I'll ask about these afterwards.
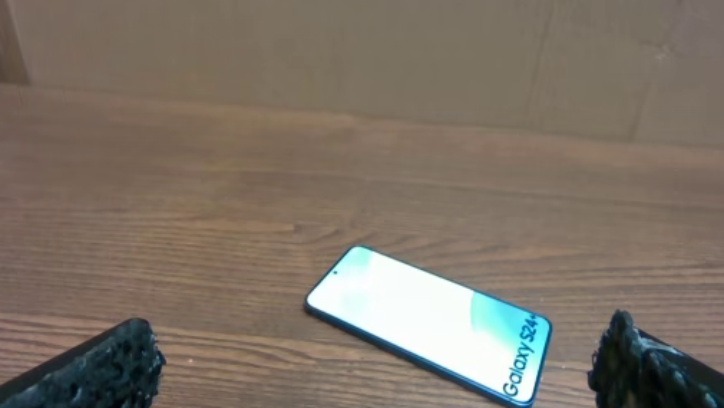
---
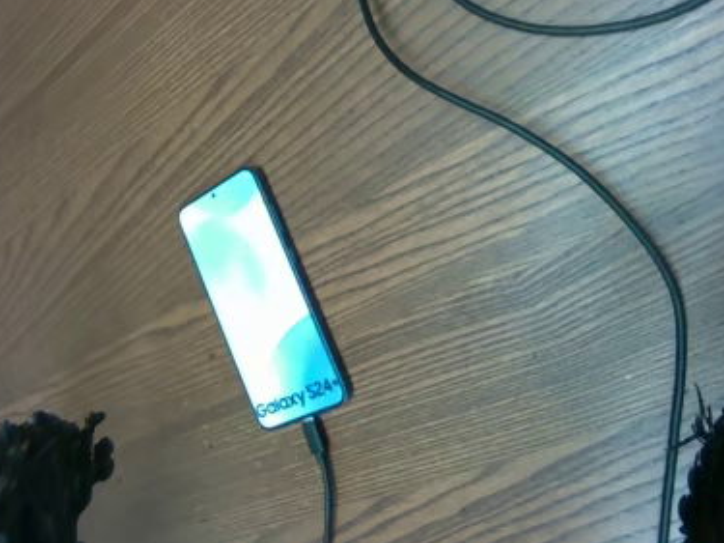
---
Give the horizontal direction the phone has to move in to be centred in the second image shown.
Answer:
Right
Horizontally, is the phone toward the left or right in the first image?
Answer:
Right
